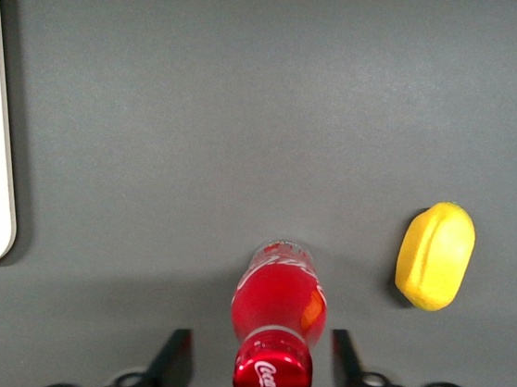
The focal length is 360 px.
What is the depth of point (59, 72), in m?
0.28
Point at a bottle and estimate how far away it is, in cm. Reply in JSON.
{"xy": [278, 301], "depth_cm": 16.6}
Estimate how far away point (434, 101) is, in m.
0.28
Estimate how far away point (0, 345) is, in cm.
30.2
